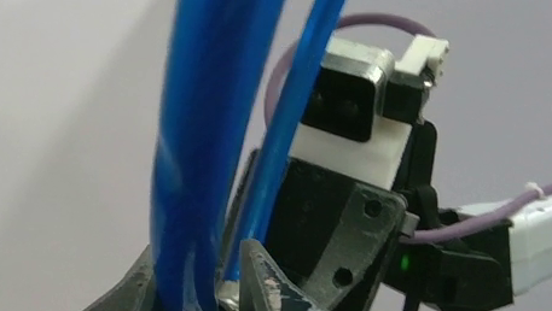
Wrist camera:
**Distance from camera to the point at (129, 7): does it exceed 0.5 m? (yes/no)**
yes

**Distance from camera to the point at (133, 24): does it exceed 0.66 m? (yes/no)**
yes

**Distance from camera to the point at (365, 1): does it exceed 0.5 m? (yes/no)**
yes

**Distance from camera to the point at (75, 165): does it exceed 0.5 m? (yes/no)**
yes

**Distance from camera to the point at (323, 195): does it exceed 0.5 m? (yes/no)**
no

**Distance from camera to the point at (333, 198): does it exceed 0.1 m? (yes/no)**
yes

